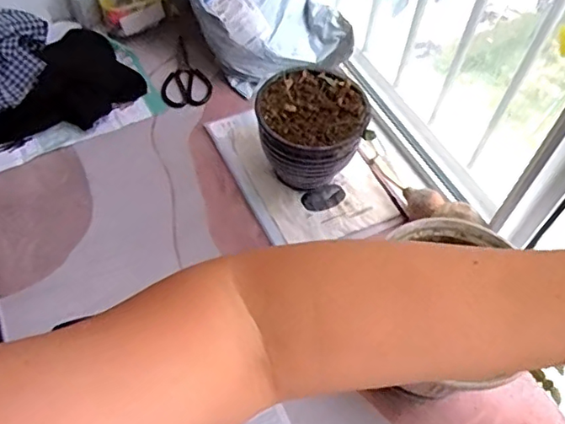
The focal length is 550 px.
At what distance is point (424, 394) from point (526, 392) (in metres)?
0.205

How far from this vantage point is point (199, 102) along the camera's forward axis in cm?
109.6

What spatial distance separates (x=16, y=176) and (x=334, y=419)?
0.691m

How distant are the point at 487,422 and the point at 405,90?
0.662m

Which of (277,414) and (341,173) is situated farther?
(341,173)

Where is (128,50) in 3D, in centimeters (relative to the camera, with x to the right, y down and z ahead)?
(-32.2, -33.6, 115.3)

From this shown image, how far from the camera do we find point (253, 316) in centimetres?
26.7

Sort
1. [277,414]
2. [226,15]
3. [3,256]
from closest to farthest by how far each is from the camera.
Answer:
1. [277,414]
2. [3,256]
3. [226,15]

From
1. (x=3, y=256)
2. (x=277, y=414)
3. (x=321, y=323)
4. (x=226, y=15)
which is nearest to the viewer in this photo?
(x=321, y=323)

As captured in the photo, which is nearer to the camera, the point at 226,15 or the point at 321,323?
the point at 321,323

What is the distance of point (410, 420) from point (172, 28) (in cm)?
92.7

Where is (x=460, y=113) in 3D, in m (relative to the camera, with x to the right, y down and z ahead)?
(0.329, -0.182, 1.045)

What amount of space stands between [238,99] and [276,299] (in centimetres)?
90.8

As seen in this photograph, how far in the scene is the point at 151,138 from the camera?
106.2 centimetres

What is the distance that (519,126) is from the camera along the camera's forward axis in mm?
989

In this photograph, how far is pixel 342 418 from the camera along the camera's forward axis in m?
0.770

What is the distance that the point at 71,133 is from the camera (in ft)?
3.381

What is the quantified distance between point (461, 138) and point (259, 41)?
16.71 inches

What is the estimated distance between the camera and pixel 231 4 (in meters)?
1.043

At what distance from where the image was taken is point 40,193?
969mm

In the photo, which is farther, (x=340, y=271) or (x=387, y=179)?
(x=387, y=179)

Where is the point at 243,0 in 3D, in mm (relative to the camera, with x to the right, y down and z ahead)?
(-73, -394, 1047)

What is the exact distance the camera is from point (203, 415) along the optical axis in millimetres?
247
